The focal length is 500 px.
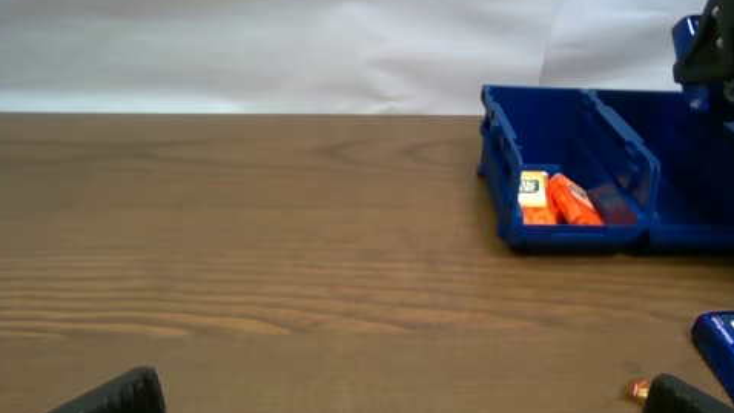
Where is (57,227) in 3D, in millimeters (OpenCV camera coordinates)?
(-253, 18, 418)

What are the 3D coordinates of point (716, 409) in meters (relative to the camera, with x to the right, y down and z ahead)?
(0.054, 0.031, 0.073)

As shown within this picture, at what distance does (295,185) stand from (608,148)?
277mm

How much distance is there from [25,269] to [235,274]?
15.5 centimetres

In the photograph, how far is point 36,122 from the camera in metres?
0.596

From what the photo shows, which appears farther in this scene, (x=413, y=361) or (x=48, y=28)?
(x=48, y=28)

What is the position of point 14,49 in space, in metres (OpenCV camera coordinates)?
(-0.400, -0.178, 0.589)

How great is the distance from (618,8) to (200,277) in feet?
1.680

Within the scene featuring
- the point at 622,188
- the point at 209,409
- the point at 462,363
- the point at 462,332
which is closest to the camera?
the point at 209,409

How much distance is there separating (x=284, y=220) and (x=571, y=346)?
0.244 m

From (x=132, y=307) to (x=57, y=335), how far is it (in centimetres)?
4.5

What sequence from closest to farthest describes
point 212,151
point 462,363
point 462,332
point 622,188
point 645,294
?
point 462,363 → point 462,332 → point 645,294 → point 622,188 → point 212,151

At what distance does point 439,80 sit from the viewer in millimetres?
590

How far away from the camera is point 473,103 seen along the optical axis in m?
0.603

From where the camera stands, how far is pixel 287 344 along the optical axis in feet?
1.020

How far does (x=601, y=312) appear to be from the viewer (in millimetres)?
331

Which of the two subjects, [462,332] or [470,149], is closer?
[462,332]

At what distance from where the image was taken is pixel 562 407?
0.270 metres

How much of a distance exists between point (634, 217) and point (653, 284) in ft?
0.171

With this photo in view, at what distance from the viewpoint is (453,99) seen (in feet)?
1.973

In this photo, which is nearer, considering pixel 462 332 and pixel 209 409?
pixel 209 409

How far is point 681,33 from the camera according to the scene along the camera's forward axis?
0.357m

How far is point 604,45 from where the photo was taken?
56.1 cm
